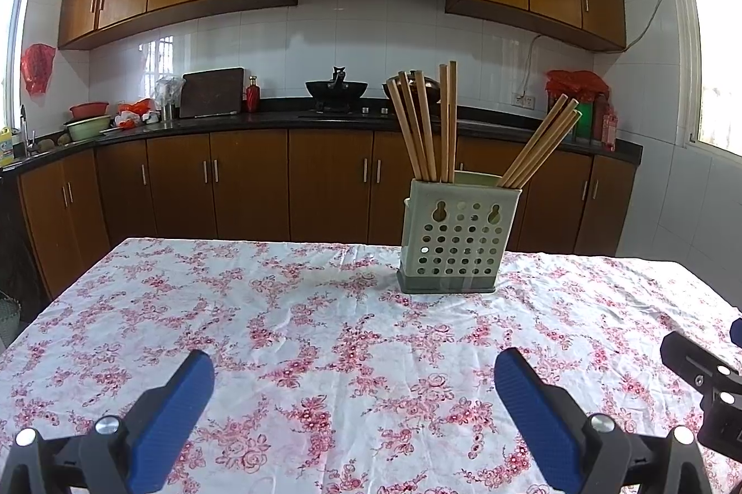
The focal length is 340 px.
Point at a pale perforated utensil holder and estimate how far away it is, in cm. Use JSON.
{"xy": [457, 226], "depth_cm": 38.0}
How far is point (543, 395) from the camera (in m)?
0.08
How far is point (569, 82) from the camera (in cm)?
156.3
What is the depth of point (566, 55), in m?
1.65
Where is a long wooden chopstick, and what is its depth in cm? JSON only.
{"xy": [519, 161], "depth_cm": 32.9}
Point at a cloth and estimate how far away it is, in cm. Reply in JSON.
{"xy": [356, 461], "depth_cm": 21.0}
